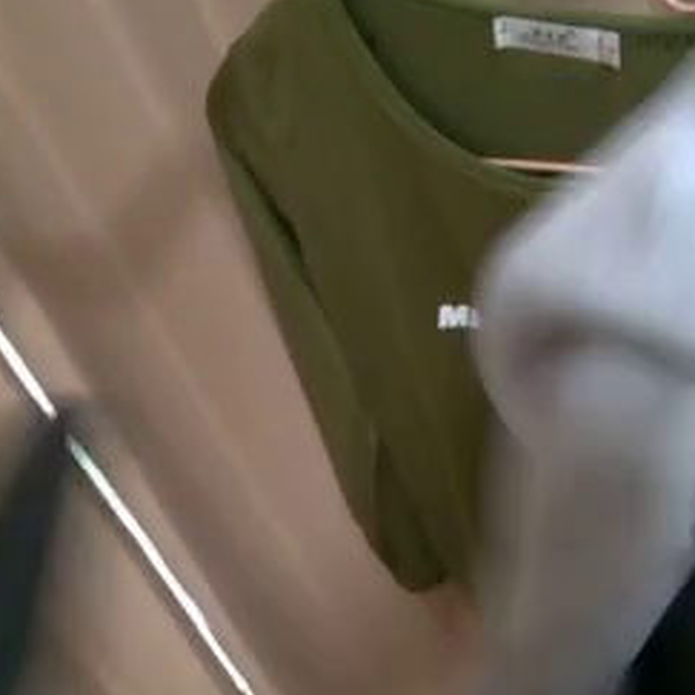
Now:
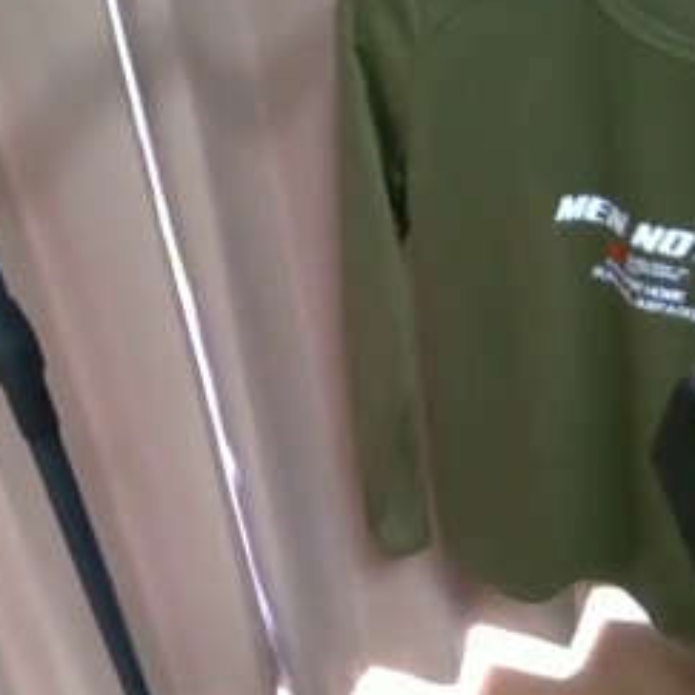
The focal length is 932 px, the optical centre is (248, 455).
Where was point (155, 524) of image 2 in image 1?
[138, 691]
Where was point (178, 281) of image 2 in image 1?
[83, 466]
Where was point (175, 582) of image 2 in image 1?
out of view
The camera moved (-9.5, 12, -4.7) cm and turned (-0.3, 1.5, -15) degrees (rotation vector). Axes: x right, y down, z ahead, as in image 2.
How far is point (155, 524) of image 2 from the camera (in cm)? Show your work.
Same point in image 1: (138, 691)
Lens distortion: small
Without the rotation = (138, 691) rotated by (0.3, -1.5, 15) degrees = (57, 647)
Disparity in y = 647 − 524 = 123 px
Pixels from centre = 647 − 455 = 192 px
Depth = (focal length × move down − pixels from centre × move ahead) ÷ disparity = (932 × 12 − 192 × (-4.7)) ÷ 123 = (11184 − (-902.4)) ÷ 123 = 12086.4 ÷ 123 = 98.3 cm
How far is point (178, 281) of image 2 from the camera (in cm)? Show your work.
Same point in image 1: (83, 466)
Lens distortion: small
Without the rotation = (83, 466) rotated by (0.3, -1.5, 15) degrees = (61, 415)
Disparity in y = 415 − 281 = 134 px
Pixels from centre = 415 − 455 = -40 px
Depth = (focal length × move down − pixels from centre × move ahead) ÷ disparity = (932 × 12 − (-40) × (-4.7)) ÷ 134 = (11184 − 188) ÷ 134 = 10996 ÷ 134 = 82.1 cm
